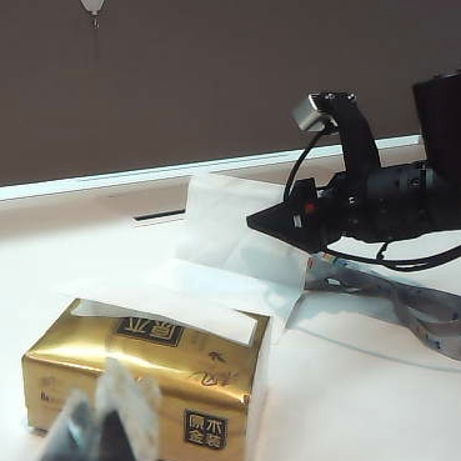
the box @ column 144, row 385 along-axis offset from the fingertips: 0.161 metres
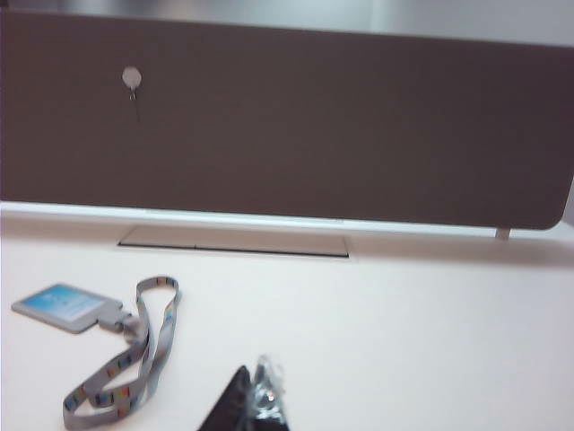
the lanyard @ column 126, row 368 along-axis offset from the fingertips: 0.183 metres
